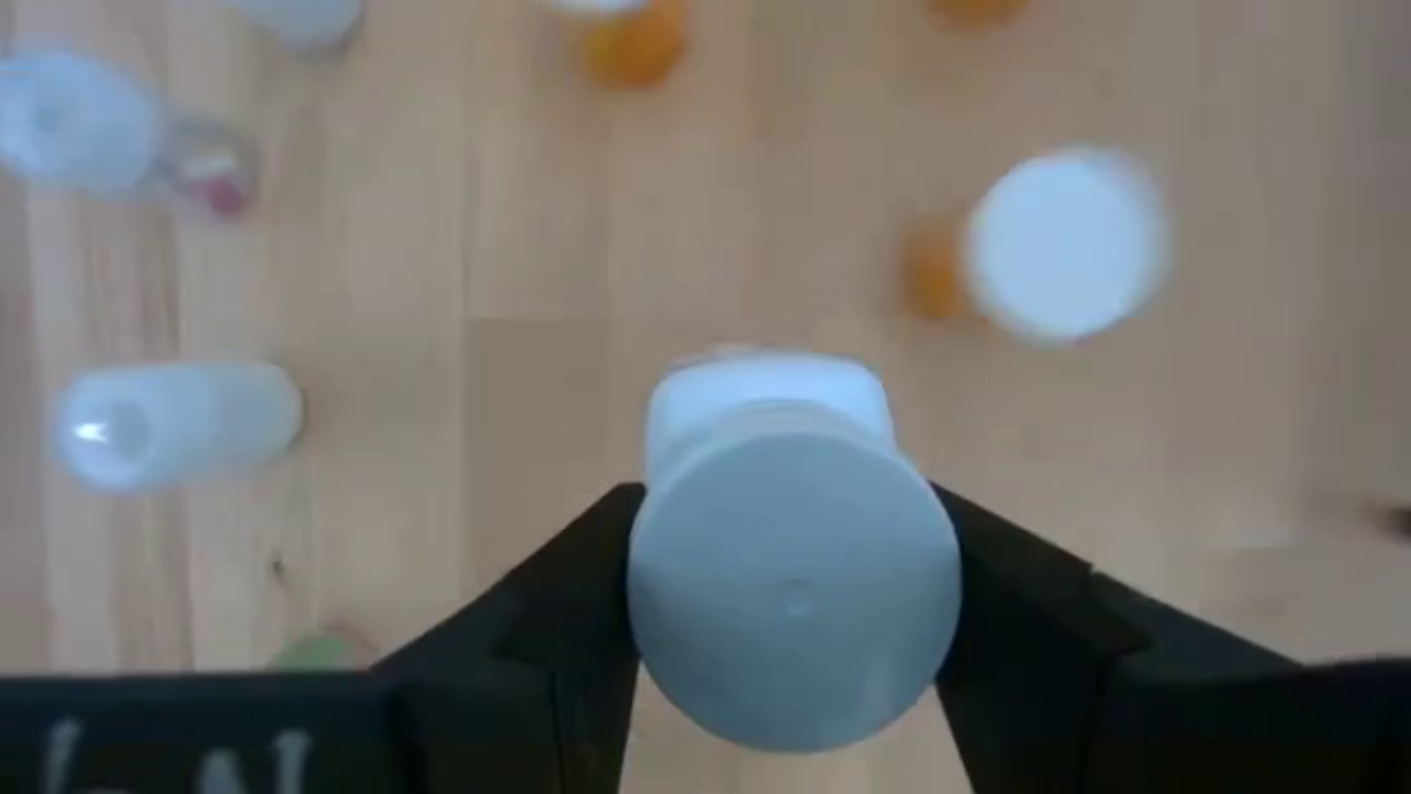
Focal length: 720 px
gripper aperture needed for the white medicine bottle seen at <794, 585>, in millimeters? Approx. 38 millimeters.
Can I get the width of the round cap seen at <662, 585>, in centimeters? Approx. 4 centimeters.
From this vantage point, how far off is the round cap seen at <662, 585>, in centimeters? Approx. 8 centimeters.
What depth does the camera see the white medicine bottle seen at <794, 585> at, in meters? Approx. 0.08 meters.
